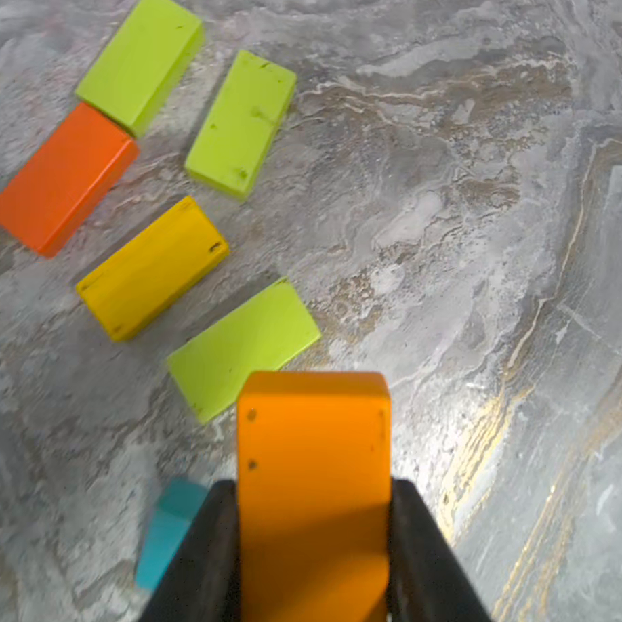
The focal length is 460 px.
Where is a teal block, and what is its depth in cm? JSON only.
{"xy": [169, 527], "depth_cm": 17.7}
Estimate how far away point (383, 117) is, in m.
0.23
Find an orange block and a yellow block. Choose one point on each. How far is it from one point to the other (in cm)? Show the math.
Orange block: at (314, 429), depth ≈ 8.1 cm
Yellow block: at (152, 267), depth ≈ 19.1 cm
Gap in the image plane ≈ 7.2 cm
Depth gap = 19.1 − 8.1 = 11.0 cm
Straight-line distance = √(gap in the image plane² + depth gap²) = √(7.2² + 11.0²) = 13.1 cm
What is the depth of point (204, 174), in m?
0.20
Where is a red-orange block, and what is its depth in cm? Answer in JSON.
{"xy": [63, 179], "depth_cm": 19.4}
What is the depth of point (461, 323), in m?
0.21
